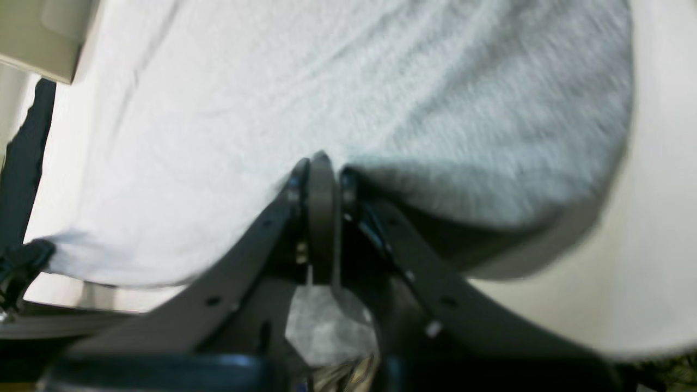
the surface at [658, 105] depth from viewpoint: 5.2in
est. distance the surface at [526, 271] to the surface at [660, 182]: 2.6in
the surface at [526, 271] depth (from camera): 5.3in
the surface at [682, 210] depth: 4.8in
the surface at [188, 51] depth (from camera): 13.8in
